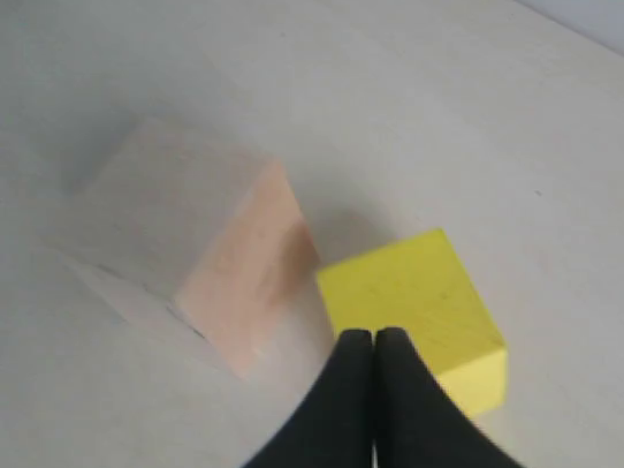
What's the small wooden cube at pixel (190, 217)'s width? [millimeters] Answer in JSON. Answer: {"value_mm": 78}
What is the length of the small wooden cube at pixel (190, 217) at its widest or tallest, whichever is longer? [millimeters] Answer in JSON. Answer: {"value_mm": 112}
